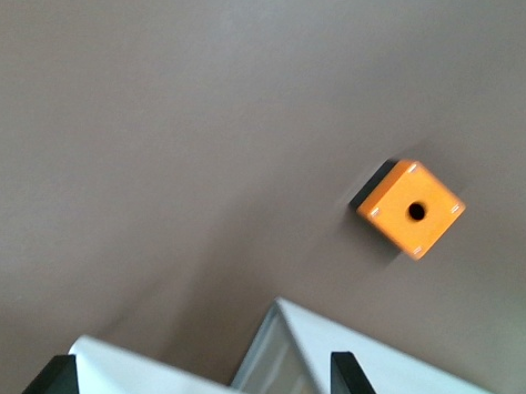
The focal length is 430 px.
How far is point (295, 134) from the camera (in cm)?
48.8
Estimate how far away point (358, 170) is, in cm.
49.9
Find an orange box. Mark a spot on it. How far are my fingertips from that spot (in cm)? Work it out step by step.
Where the fingertips would meet: at (204, 360), depth ~ 16.4 cm
Orange box: at (403, 201), depth ~ 44.3 cm
Forward = object depth - fingertip depth = 44.3 - 16.4 = 27.9 cm
Right of the fingertips ~ 18.8 cm
Down from the fingertips ~ -6.2 cm
Total distance = sqrt(forward**2 + right**2 + down**2) = sqrt(27.9**2 + 18.8**2 + (-6.2)**2) = 34.2 cm
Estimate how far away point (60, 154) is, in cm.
47.5
